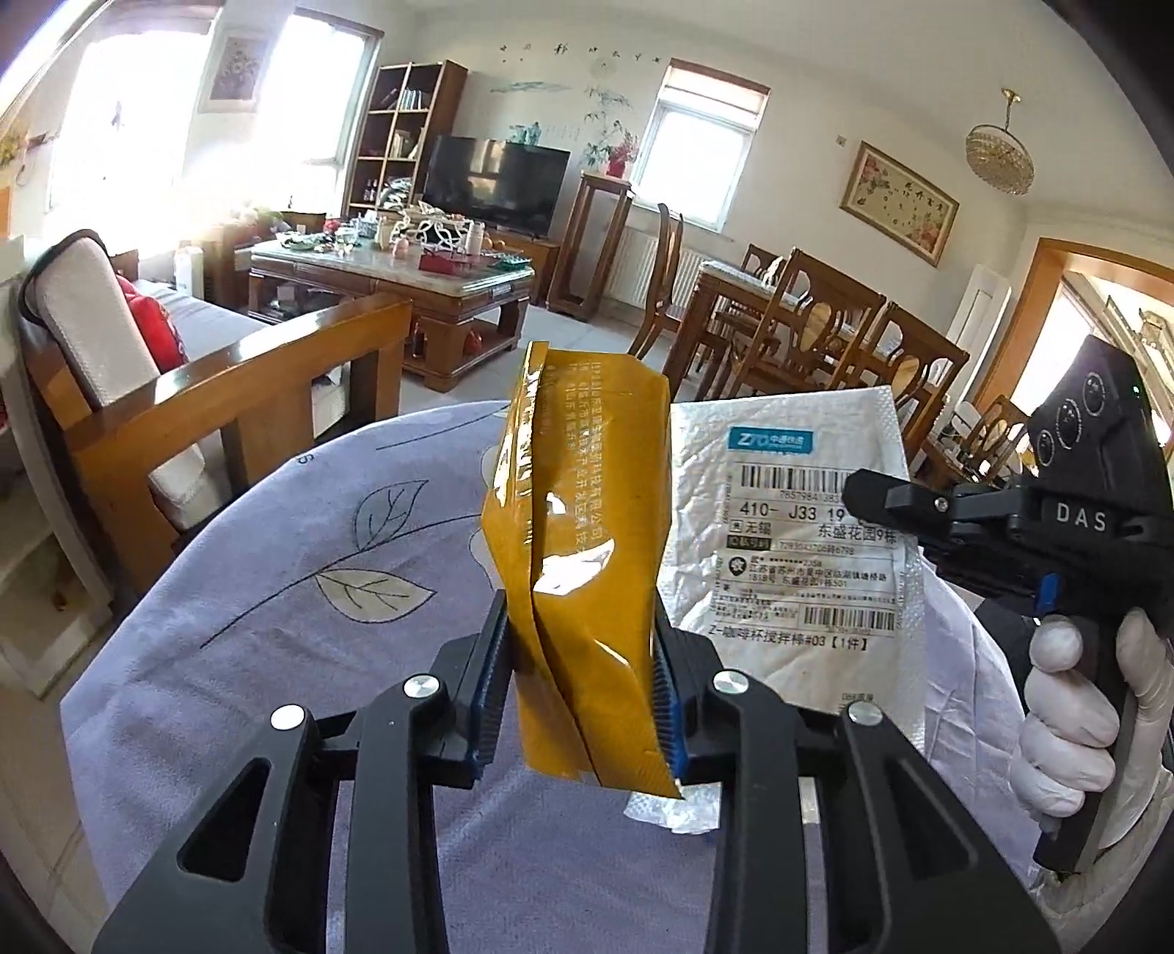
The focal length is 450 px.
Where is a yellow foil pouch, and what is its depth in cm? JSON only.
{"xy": [577, 501], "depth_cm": 11.1}
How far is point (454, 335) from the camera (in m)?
1.650
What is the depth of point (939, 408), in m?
1.472
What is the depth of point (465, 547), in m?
0.218
